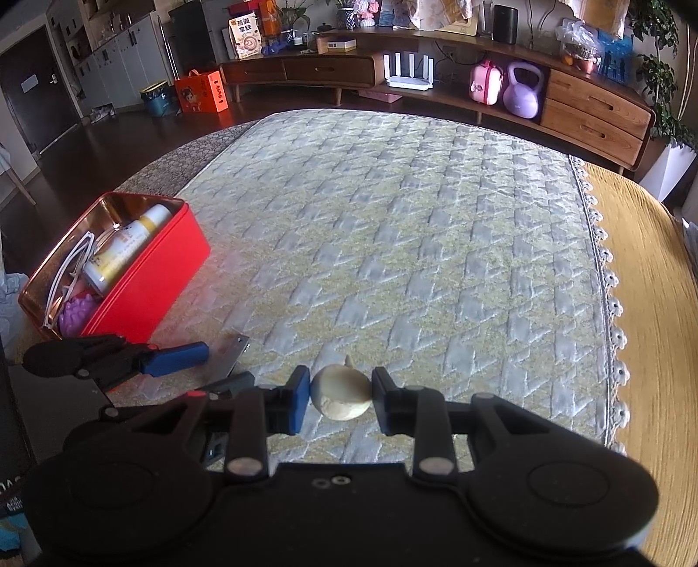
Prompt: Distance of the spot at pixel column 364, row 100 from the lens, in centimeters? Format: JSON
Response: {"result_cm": 166.0}

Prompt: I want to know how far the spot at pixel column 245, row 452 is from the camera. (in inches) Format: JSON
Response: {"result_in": 2.4}

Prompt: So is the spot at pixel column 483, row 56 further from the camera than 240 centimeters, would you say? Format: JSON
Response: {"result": false}

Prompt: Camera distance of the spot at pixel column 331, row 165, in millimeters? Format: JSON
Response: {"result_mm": 382}

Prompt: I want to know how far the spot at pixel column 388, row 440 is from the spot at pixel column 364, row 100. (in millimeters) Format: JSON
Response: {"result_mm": 1930}

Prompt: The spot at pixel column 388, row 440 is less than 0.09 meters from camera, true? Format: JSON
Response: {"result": false}

